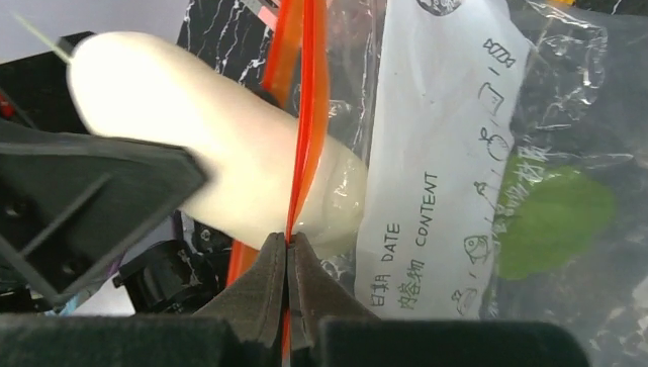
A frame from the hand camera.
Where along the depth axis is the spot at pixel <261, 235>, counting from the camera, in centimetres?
14.4 centimetres
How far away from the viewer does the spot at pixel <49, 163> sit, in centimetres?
14.5 centimetres
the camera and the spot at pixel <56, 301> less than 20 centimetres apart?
yes
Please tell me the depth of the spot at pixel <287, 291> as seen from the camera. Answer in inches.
3.9 inches
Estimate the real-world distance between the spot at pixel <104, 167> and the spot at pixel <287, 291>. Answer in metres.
0.083 metres
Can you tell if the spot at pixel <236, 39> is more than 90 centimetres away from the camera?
no
